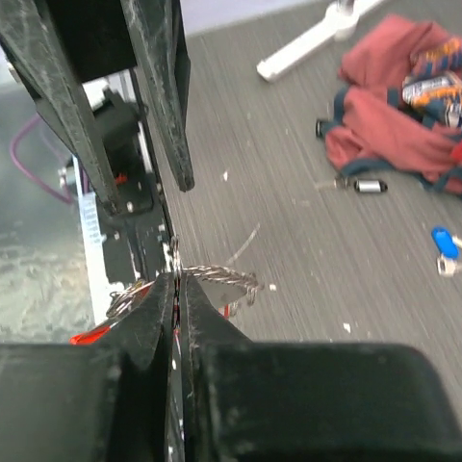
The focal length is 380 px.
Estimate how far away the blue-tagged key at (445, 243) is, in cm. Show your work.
Physical size: about 4.7 cm
Edge pixels: (437, 227), (453, 259)
Apparent size = sqrt((453 - 437)^2 + (259 - 227)^2) = 36 px
Distance from the camera = focal length * physical size / apparent size = 380 * 4.7 / 36 = 49.6 cm
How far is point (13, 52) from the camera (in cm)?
12.3
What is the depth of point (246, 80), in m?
0.657
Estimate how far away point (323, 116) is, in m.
0.609
